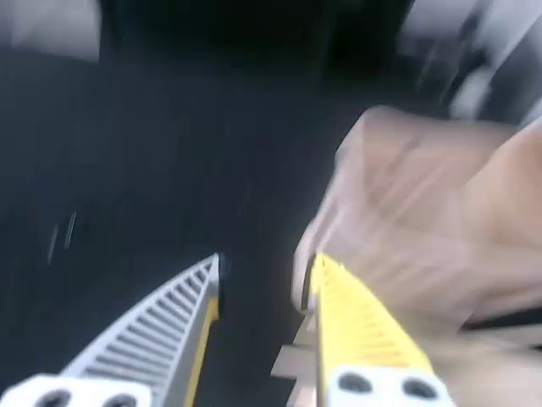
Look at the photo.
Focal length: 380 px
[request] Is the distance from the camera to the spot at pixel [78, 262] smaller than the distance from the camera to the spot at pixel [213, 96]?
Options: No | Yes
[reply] Yes
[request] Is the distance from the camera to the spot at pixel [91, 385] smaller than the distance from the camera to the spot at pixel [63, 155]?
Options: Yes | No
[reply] Yes
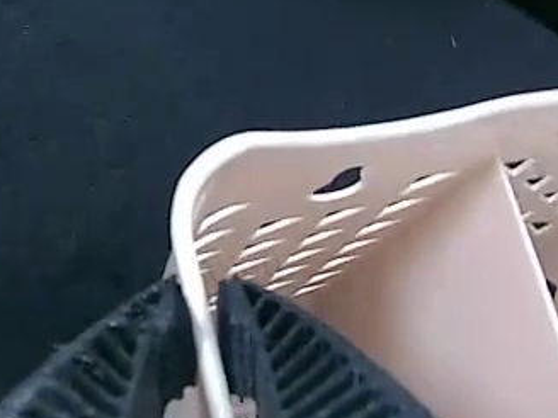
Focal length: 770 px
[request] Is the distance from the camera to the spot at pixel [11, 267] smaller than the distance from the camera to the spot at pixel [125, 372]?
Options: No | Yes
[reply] No
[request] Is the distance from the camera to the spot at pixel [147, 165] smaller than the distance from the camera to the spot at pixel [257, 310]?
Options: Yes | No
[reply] No
